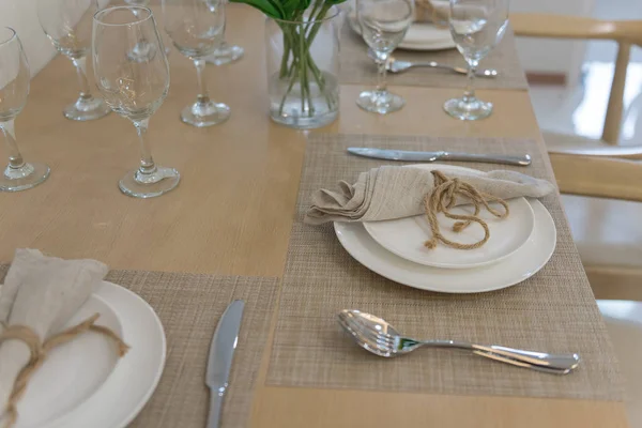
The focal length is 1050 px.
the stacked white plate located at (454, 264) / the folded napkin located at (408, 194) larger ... The folded napkin.
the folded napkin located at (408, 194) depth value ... 1133 mm.
